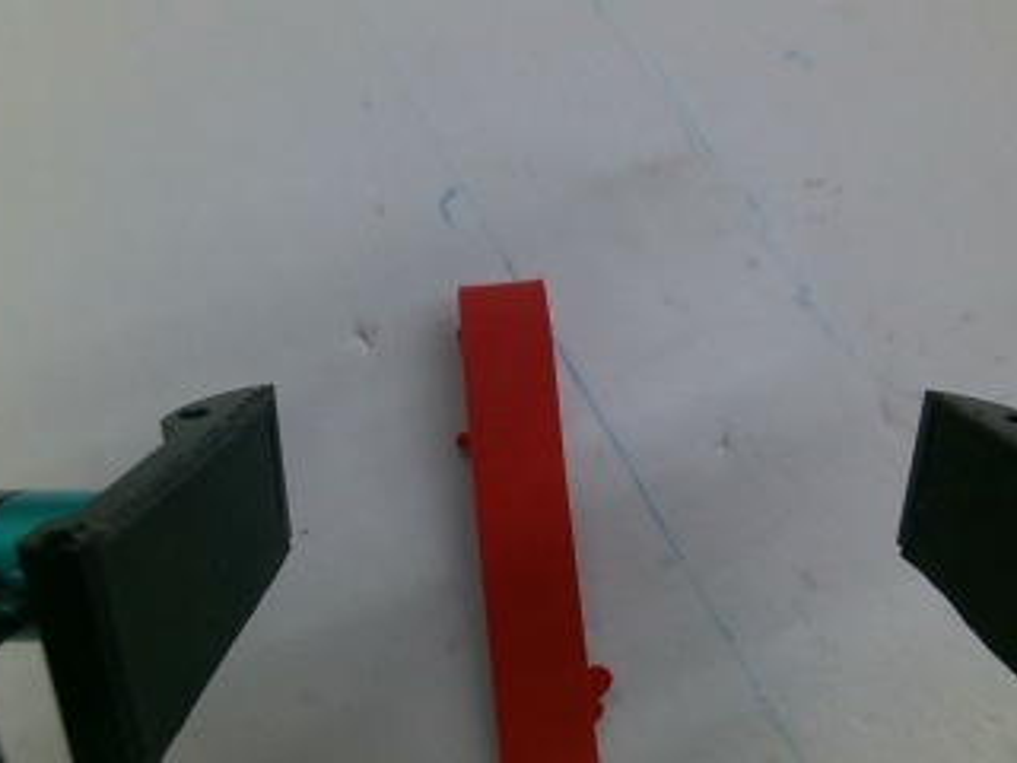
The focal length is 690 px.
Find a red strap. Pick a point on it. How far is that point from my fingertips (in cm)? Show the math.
Where the fingertips would meet: at (583, 427), depth: about 11.4 cm
Red strap: at (551, 707), depth: about 11.5 cm
Forward = object depth - fingertip depth = 11.5 - 11.4 = 0.1 cm
Right of the fingertips: about -0.5 cm
Down from the fingertips: about 4.7 cm
Distance = sqrt(forward^2 + right^2 + down^2) = sqrt(0.1^2 + (-0.5)^2 + 4.7^2) = 4.7 cm
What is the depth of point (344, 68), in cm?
15.5
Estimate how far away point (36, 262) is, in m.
0.135
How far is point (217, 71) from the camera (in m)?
0.151
